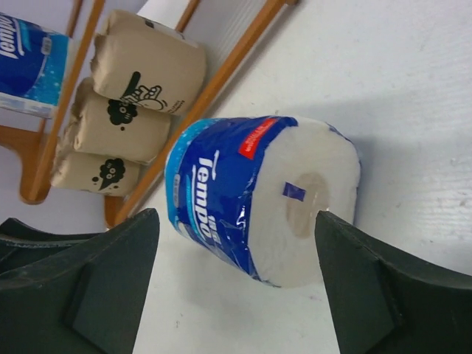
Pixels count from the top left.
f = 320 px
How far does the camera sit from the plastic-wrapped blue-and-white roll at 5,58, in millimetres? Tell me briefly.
Looks like 344 mm.
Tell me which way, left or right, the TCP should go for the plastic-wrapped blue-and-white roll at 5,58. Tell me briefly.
Left, that's it.
